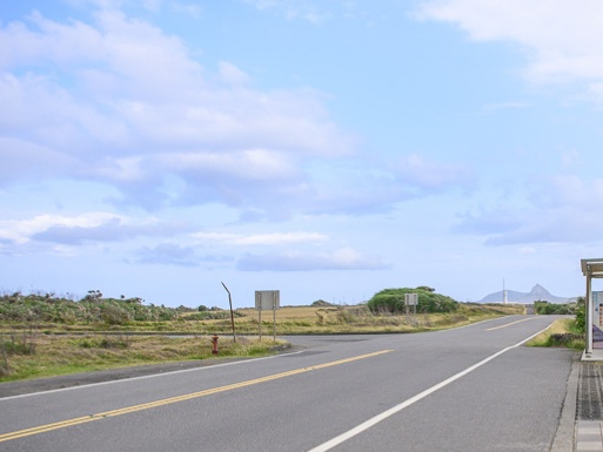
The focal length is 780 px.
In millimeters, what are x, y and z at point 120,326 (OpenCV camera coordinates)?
(-11477, 6587, 52247)

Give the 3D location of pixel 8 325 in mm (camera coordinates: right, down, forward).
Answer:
(-16941, 5960, 48528)

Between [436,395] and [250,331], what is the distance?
106 ft

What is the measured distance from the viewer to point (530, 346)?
27.9 meters

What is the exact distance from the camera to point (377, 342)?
33234mm

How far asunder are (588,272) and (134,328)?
34141mm

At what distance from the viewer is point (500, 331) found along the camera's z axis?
42763 mm

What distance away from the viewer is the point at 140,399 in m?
13.7

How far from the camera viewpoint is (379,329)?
47.0m

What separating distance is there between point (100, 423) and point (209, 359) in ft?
42.8

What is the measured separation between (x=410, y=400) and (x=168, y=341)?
2113cm

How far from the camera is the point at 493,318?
71462 mm

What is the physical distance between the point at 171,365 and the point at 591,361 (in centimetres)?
1160

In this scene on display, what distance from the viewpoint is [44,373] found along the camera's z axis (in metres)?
19.9

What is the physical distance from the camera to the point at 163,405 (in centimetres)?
1280

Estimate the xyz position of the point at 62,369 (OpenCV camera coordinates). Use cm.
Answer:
(-604, 372, 2097)

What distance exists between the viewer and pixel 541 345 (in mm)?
28310
